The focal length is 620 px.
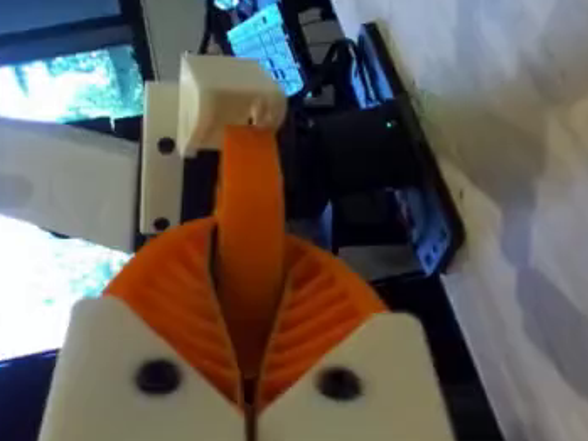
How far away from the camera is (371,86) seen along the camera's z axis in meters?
0.50

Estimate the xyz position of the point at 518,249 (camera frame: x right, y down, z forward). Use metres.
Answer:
(0.123, 0.016, 0.353)

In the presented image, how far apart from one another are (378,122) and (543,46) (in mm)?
174

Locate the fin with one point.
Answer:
[248,191]

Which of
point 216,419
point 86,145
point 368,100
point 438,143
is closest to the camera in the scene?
point 216,419

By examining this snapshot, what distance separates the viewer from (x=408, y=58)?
44.3 cm

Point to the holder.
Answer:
(223, 91)

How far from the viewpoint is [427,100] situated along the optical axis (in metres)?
0.43

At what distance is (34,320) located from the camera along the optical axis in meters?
2.38

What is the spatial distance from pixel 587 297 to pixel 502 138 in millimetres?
94

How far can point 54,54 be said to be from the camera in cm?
298.6

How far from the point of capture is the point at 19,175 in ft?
1.02

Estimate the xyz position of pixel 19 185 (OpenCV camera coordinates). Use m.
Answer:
(-0.145, -0.018, 0.314)

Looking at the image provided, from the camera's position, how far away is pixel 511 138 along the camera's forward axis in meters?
0.33

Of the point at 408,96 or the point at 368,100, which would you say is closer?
the point at 408,96

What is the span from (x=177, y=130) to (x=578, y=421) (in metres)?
0.25

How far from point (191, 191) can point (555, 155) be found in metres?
0.17

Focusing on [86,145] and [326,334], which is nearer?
[326,334]

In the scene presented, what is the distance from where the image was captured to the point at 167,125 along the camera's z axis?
0.27 metres
